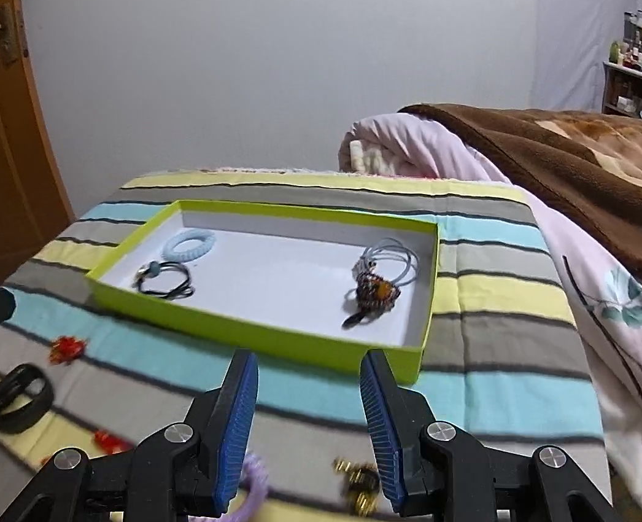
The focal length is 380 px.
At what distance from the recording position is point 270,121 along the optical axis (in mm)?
1323

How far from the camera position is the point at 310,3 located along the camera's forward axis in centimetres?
110.8

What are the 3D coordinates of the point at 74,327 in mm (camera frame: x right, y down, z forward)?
(-215, 58, 277)

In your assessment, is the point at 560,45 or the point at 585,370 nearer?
the point at 585,370

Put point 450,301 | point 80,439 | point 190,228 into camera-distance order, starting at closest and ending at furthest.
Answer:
point 80,439 < point 450,301 < point 190,228

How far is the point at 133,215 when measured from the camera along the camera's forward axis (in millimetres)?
444

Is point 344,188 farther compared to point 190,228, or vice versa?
point 344,188

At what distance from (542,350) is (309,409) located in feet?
0.543

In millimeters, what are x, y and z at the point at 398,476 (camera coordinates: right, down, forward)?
(17, 45, 69)

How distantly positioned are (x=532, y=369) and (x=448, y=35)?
150.5 cm

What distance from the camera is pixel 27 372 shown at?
0.733 feet

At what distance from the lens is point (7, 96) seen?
2.309ft

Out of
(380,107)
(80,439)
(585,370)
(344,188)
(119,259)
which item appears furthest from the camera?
(380,107)

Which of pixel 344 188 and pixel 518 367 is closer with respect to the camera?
pixel 518 367

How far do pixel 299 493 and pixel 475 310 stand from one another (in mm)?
181

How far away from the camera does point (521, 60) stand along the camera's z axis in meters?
1.410

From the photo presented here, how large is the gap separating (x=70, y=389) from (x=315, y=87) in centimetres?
130.6

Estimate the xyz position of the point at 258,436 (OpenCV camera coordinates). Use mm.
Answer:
(-35, 101, 199)

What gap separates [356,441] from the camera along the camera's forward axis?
0.195 meters

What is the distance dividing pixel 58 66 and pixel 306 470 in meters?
1.468

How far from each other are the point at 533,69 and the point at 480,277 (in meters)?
1.738

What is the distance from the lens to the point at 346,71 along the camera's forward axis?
4.218 ft

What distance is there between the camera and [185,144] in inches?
50.45
